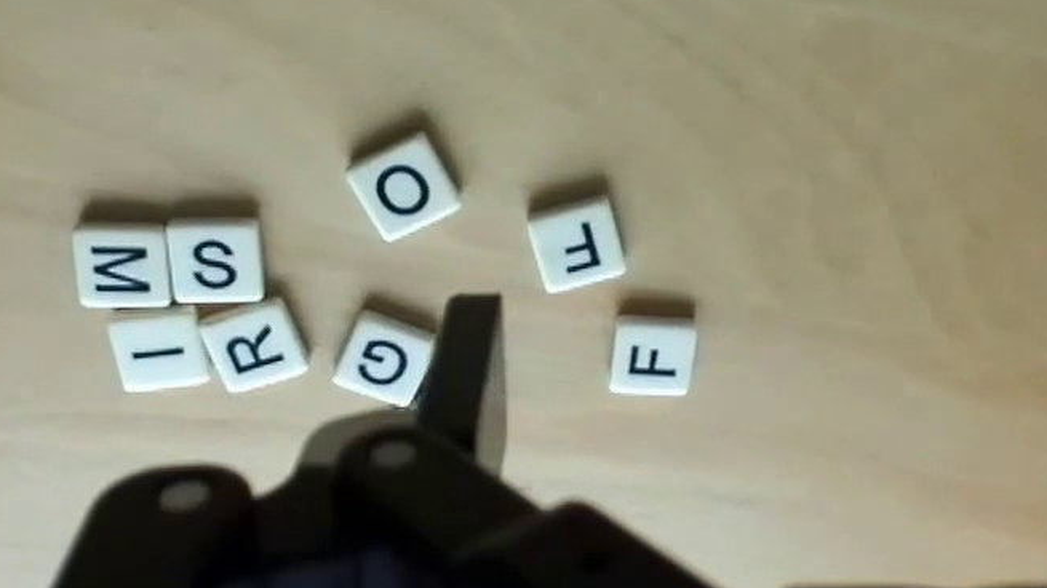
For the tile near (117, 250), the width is 1.9 centimeters.
